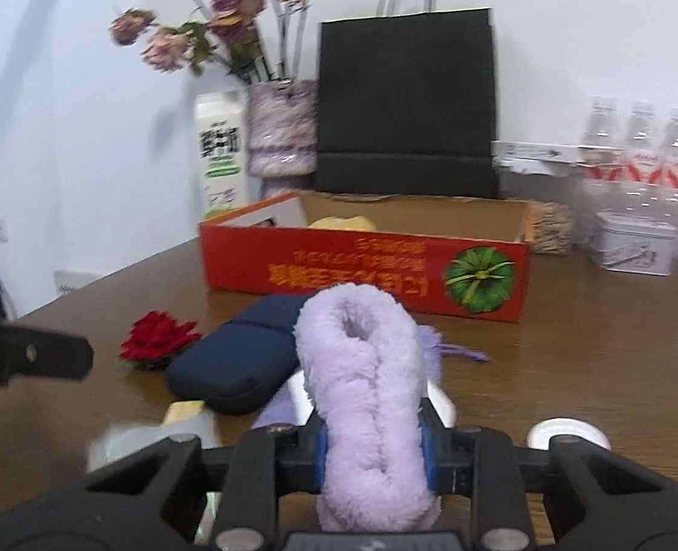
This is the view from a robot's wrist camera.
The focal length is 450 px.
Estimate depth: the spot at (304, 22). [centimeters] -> 70.8 centimeters
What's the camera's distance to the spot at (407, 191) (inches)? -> 24.0 inches
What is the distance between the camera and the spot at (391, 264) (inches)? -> 15.5 inches
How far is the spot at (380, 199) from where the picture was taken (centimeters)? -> 61.7 centimeters
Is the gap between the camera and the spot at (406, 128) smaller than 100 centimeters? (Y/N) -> Y
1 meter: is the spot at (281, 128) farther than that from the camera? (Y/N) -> N
